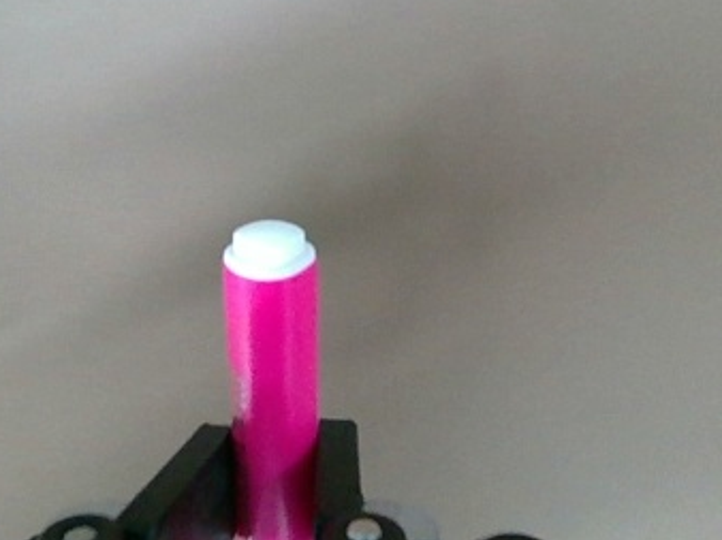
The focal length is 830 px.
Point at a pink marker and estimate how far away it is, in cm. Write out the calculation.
Position in the image: (270, 427)
Endpoints: (233, 439), (317, 439)
Apparent span = 317 − 233 = 84 px
Physical span ≈ 1.4 cm
Depth = focal length × physical span / apparent span = 830 × 1.4 / 84 = 13.8 cm
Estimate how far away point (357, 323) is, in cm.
38.1
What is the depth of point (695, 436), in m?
0.405
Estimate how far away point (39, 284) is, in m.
0.369
